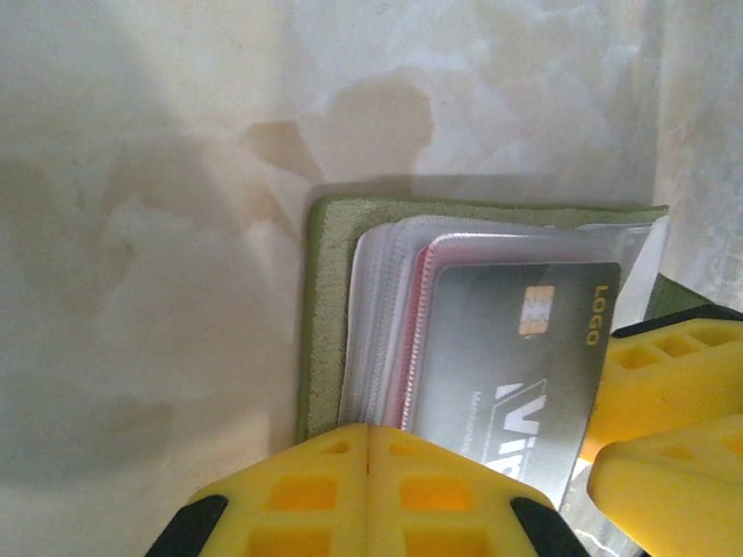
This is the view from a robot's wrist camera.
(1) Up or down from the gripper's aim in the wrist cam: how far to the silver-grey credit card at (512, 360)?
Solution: up by 0.5 inches
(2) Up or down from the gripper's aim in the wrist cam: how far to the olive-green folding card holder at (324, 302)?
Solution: up by 1.3 inches
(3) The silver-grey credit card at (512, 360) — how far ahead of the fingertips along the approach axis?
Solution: 0.5 inches
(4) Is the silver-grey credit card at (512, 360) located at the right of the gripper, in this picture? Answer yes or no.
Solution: yes
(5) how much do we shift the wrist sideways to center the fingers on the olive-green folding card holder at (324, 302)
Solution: left by 0.3 inches
